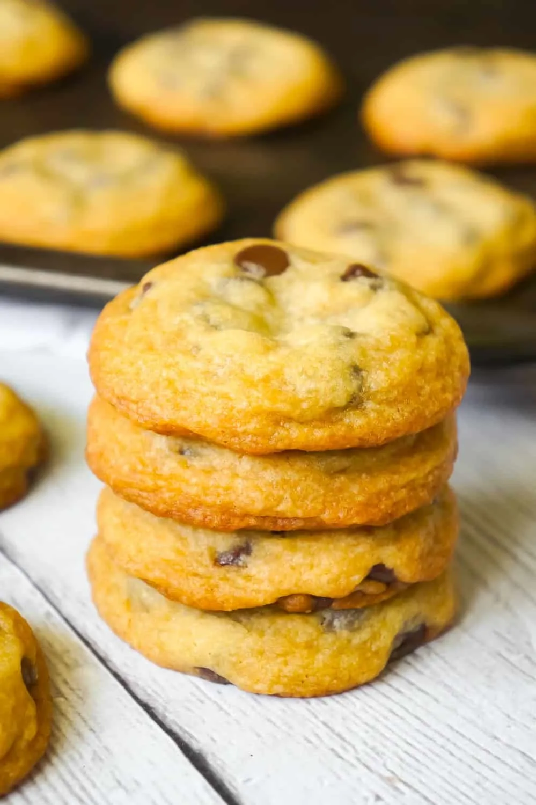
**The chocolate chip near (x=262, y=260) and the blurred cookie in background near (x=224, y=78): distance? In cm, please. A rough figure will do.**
20 cm

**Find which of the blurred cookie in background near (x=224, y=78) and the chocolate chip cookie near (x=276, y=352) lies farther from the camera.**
the blurred cookie in background

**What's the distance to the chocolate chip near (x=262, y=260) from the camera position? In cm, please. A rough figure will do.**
30 cm

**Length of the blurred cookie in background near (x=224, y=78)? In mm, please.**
70 mm

